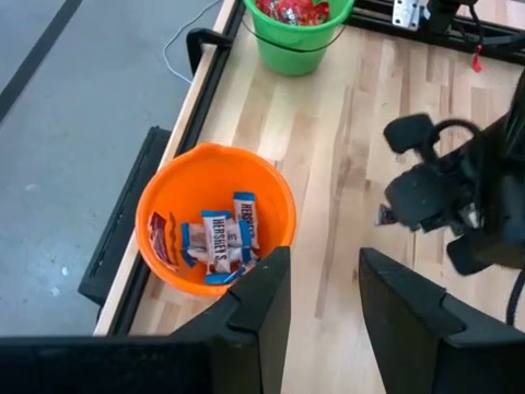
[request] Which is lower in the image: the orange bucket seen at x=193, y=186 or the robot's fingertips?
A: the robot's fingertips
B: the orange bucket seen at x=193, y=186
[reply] A
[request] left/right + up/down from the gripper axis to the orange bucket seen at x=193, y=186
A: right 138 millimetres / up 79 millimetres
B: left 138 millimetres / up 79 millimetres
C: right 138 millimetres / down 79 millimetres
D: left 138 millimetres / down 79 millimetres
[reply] D
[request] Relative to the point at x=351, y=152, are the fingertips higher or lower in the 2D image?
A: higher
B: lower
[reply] B
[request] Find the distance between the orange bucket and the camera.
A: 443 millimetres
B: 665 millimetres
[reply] A
